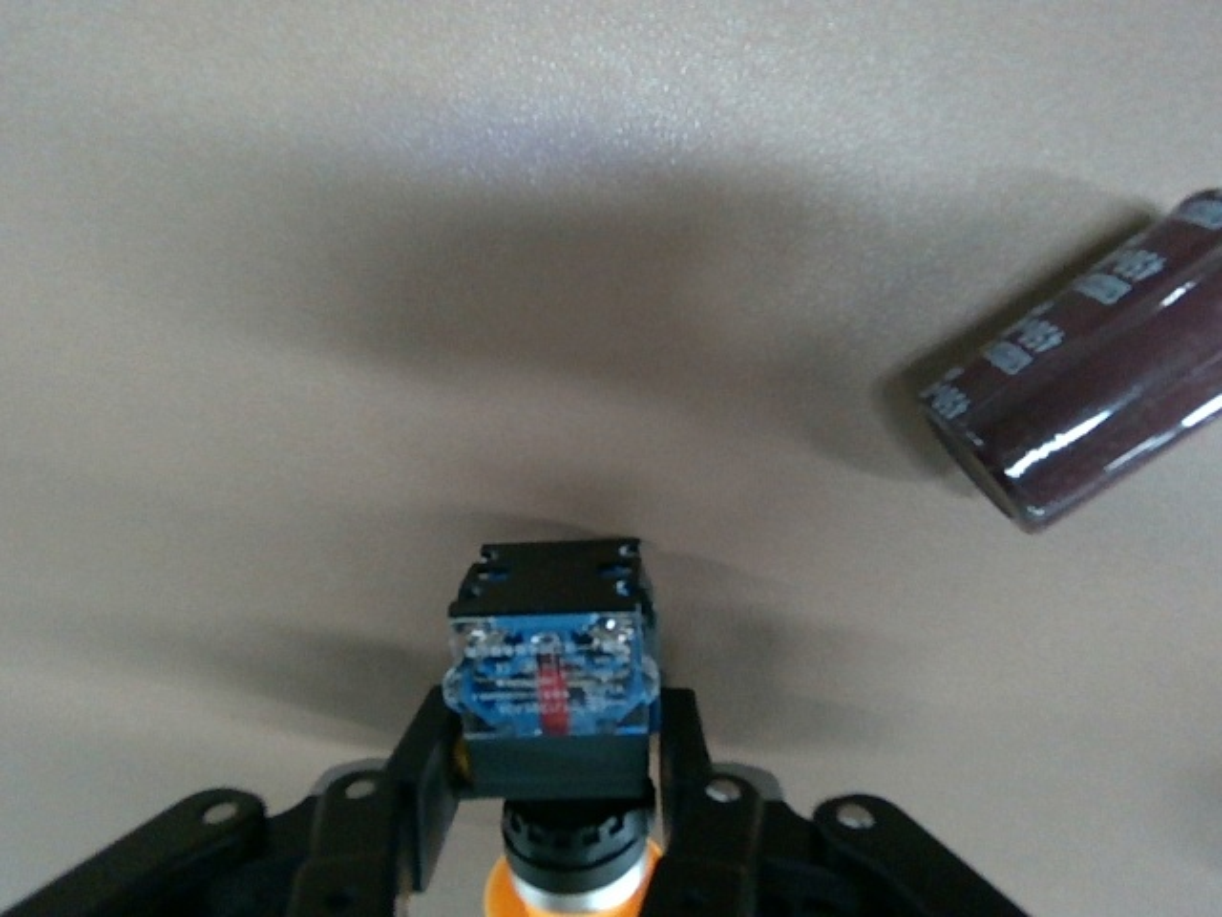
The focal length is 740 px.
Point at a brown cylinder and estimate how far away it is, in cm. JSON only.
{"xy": [1098, 363], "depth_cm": 10.9}
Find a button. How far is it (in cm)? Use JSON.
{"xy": [552, 671], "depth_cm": 12.7}
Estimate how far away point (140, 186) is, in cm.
12.7
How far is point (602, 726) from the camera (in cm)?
13.0
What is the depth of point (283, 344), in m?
0.14
